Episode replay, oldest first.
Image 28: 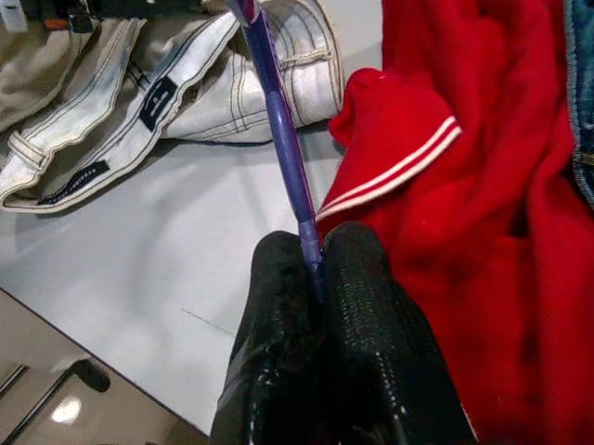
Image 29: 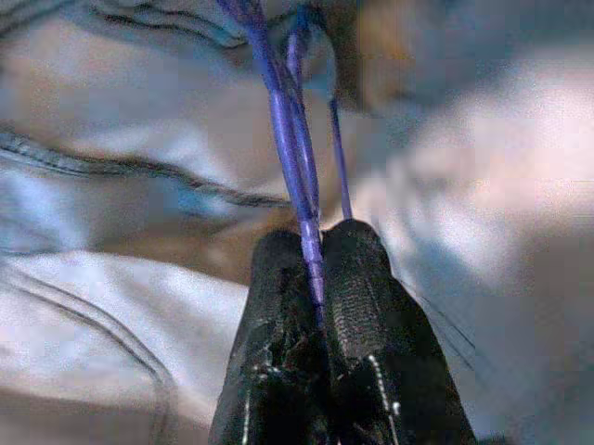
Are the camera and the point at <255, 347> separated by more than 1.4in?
yes
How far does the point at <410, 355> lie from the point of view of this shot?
~2.4in
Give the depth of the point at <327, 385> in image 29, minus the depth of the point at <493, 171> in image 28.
-3.2in
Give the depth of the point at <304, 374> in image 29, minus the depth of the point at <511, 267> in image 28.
-2.6in
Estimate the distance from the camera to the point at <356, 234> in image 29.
~3.2in
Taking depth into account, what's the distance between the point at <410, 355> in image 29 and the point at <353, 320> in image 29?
~0.4in
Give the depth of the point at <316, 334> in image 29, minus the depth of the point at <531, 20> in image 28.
-3.8in
